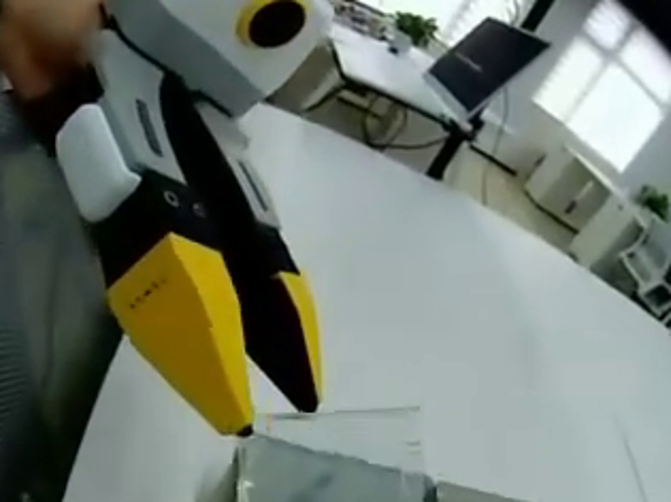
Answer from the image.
(1) If I'm looking through this camera, how far away is the spot at <141, 428>? Report lengths in inches. A rough figure will do.
Solution: 9
(2) what is the distance from camera to the spot at <320, 22> minus the distance to the spot at <96, 137>
Report lengths in inches. A rough figure will do.
Solution: 2
(3) depth from camera for the spot at <606, 64>
Report lengths in inches. A rough figure will do.
Solution: 160
